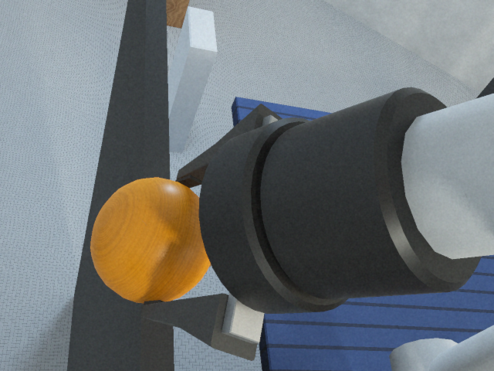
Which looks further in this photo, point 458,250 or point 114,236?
point 114,236

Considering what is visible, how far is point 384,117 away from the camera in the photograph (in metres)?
0.188

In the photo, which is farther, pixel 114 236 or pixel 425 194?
pixel 114 236

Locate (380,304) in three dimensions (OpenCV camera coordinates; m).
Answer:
(0.181, 0.161, 0.776)

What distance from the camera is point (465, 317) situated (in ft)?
2.654

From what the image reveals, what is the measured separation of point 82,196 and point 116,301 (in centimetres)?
120.3

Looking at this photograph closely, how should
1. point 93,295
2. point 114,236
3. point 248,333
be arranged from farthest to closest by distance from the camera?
1. point 93,295
2. point 114,236
3. point 248,333

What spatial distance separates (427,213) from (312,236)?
4.0 centimetres

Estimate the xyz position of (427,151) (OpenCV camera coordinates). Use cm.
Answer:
(5.7, -1.1, 18.0)

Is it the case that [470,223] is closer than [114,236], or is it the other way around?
[470,223]

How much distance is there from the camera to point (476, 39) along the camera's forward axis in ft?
8.362

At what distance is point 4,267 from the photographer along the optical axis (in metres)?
1.435

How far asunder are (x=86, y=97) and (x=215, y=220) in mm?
1761

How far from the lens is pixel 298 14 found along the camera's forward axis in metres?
2.607

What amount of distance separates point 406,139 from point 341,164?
0.023 m

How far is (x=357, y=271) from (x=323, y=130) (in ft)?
0.170

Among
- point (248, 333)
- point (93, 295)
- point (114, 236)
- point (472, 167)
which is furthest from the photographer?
point (93, 295)

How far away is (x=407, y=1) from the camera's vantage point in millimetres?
2584

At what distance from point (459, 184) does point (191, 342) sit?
137.5 centimetres

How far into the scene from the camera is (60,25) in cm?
205.6

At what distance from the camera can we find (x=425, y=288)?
0.191 m

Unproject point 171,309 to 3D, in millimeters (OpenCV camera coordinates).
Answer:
(-36, 60, 275)

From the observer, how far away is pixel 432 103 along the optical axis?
0.687 ft
